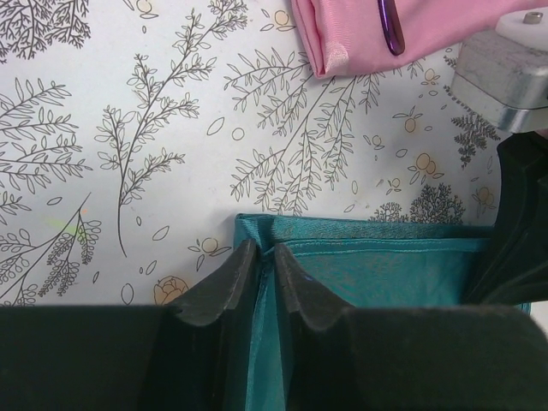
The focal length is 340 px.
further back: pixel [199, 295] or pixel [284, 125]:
Pixel [284, 125].
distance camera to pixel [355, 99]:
18.5 cm.
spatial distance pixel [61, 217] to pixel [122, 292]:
4.1 cm.
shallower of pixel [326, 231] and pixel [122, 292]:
Pixel [122, 292].
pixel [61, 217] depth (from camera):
13.8 cm.
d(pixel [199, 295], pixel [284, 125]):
11.0 cm.
